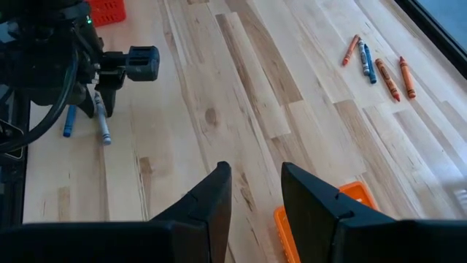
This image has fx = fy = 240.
The lateral shift required before the jaws line up with the blue crayon at (67,134) is 24.7cm to the left.
Relative to my fingers, the grey-blue crayon at (99,106) is on my left.
The approach depth from the fingertips to the grey-blue crayon at (99,106) is about 24.1cm.
In the gripper's forward direction, the gap from the tips to the blue crayon at (67,134) measures 20.4cm.
